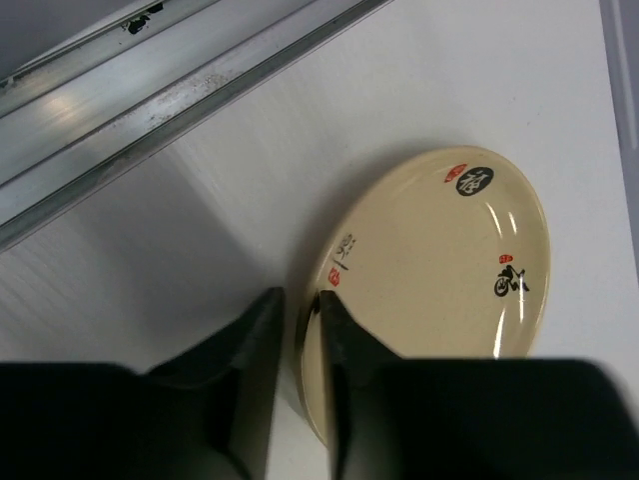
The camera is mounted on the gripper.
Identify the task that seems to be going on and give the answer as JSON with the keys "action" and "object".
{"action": "grasping by the rim", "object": "plate"}
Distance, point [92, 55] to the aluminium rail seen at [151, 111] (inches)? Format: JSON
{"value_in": 0.8}
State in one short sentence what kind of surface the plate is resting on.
The plate is resting on a flat white surface.
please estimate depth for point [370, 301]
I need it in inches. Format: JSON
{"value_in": 6.2}
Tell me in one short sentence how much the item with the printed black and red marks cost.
I can't tell its price from the photo.
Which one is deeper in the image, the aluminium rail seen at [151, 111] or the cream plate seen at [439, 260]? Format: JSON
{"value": "cream plate"}
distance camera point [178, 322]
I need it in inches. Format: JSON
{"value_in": 5.3}
